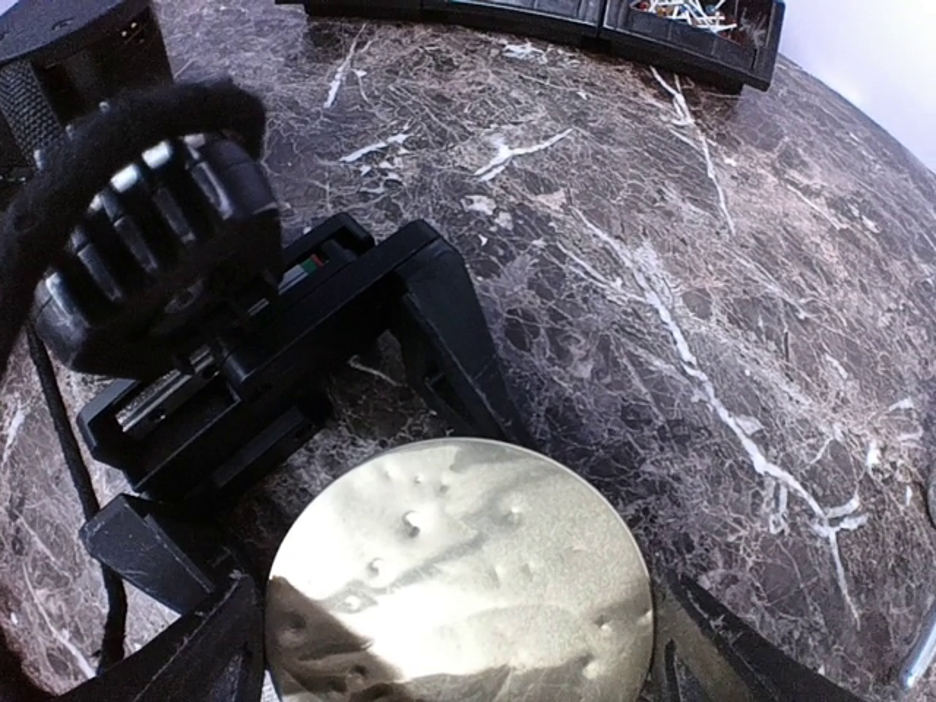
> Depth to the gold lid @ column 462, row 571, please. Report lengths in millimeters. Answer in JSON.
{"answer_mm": 94}
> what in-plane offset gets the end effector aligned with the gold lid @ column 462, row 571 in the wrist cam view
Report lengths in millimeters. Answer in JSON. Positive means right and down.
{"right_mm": 1, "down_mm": -7}
